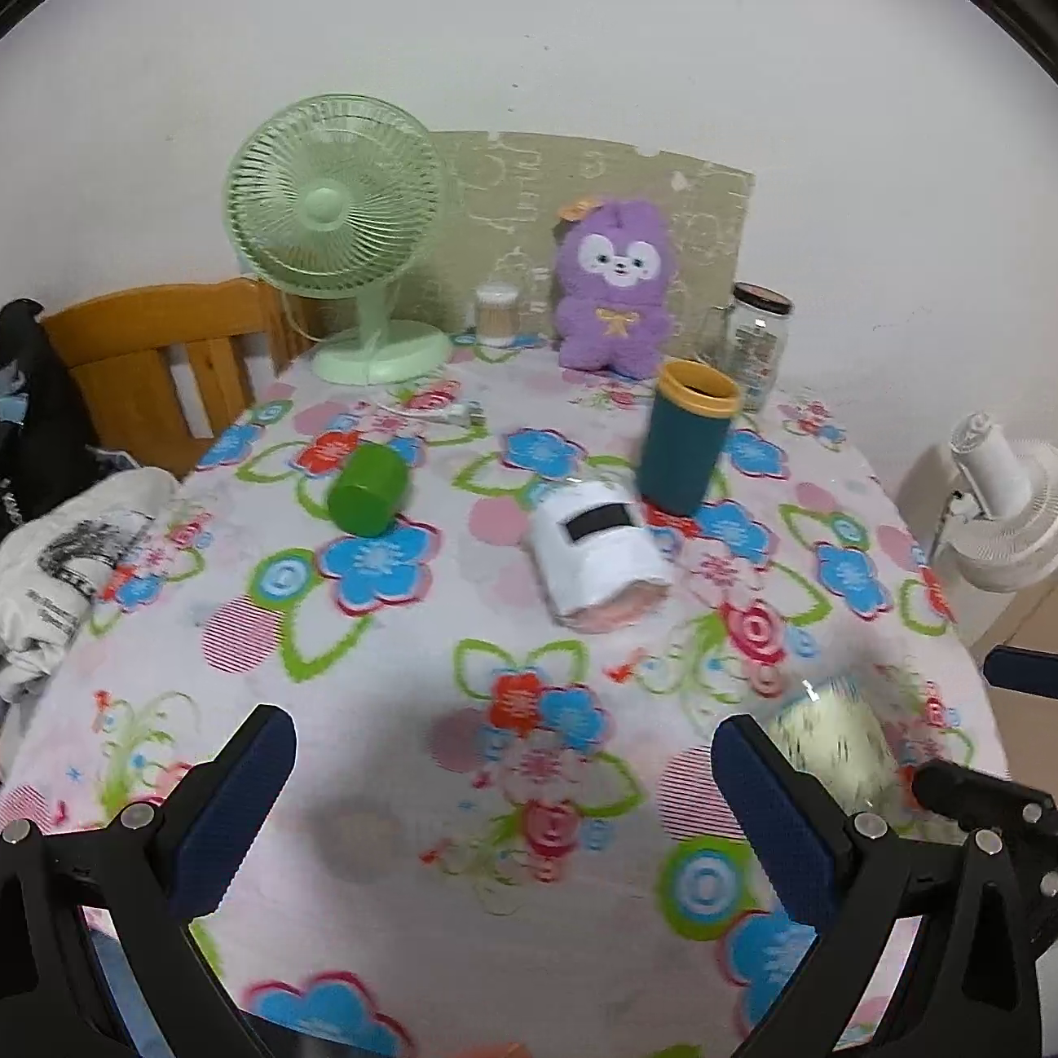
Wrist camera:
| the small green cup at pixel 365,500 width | 1.9 inches |
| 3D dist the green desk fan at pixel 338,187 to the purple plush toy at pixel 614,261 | 12.1 inches |
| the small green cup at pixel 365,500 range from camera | 12.9 inches |
